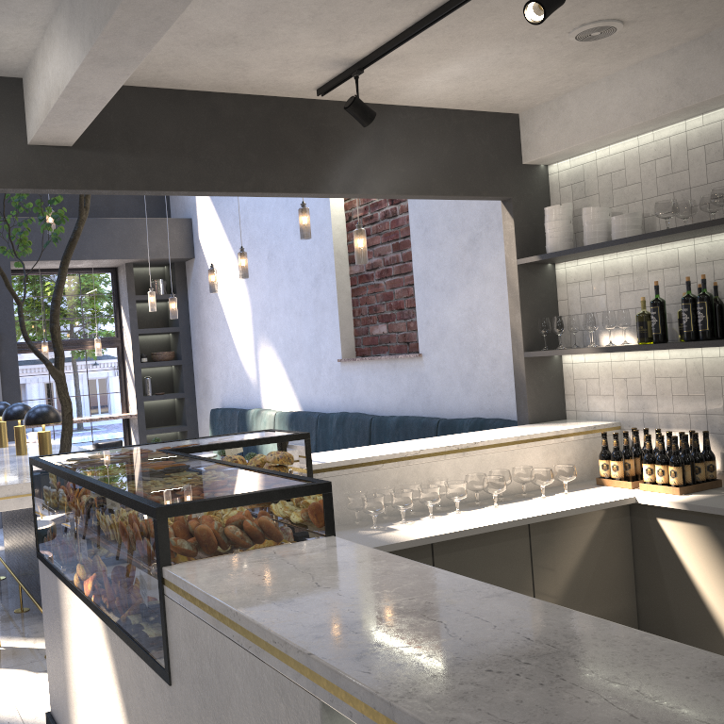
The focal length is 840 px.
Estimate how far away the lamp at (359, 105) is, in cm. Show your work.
Endpoints: (353, 77), (373, 121)
Physical span ≈ 22.6 cm
Span in the image = √((373 - 353)² + (121 - 77)²) = 48 px
Depth = focal length × physical span / span in the image = 840 × 22.6 / 48 = 395.5 cm
